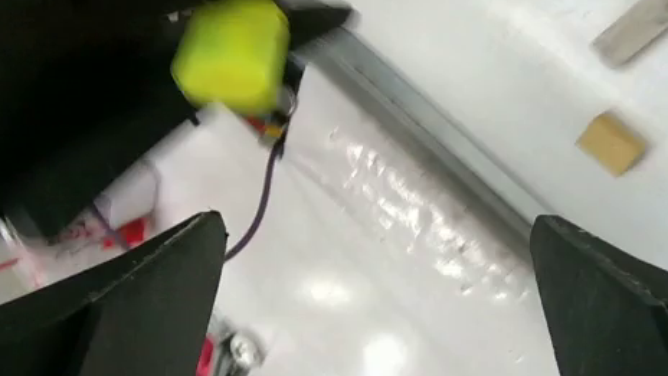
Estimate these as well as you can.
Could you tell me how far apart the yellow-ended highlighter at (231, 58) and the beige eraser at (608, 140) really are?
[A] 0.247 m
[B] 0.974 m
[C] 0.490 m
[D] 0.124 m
A
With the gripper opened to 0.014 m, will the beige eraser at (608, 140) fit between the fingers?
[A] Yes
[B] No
B
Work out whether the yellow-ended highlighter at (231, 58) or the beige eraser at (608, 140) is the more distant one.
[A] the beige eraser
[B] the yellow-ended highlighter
A
